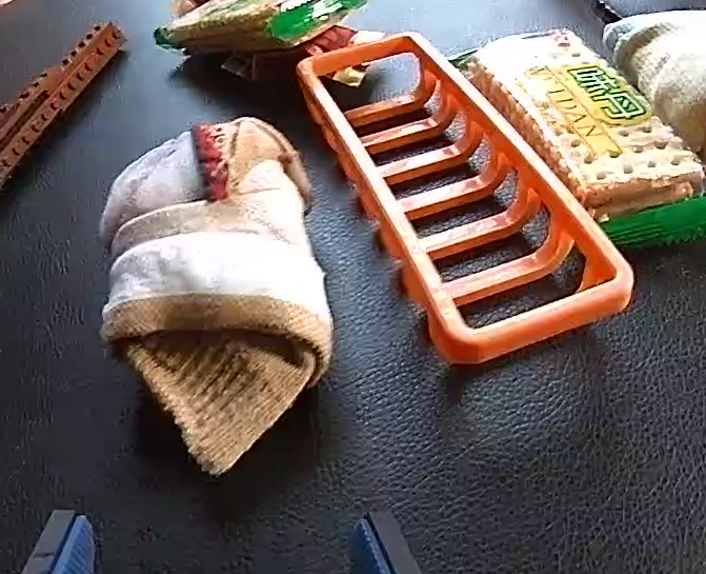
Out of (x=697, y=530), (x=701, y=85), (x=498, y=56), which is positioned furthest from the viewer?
(x=498, y=56)

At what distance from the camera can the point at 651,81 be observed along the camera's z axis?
203 millimetres

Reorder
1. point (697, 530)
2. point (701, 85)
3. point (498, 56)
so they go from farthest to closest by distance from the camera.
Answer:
point (498, 56) → point (701, 85) → point (697, 530)

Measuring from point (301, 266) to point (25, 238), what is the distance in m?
0.13

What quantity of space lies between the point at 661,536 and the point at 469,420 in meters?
0.06

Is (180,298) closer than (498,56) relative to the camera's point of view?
Yes

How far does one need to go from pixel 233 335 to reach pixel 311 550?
0.05 meters

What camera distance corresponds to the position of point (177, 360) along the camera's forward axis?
15.3cm

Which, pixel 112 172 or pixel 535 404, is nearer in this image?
pixel 535 404

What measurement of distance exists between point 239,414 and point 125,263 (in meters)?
0.05

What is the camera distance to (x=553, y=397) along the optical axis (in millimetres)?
157

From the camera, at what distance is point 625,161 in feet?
0.59

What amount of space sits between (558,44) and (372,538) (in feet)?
0.64

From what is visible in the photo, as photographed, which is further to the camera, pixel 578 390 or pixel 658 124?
pixel 658 124

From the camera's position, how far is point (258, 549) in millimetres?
142

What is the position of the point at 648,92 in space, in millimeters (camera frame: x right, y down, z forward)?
(105, -68, 203)

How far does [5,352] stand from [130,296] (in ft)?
0.24

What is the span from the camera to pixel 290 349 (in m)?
0.15

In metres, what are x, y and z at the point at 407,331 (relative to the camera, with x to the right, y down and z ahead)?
(0.015, 0.012, 0.175)

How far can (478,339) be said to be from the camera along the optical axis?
0.14 m

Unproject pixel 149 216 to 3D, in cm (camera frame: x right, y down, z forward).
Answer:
(-5.2, -1.9, 16.2)

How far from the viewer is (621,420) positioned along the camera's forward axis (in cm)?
15.0

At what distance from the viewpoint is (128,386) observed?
177 mm
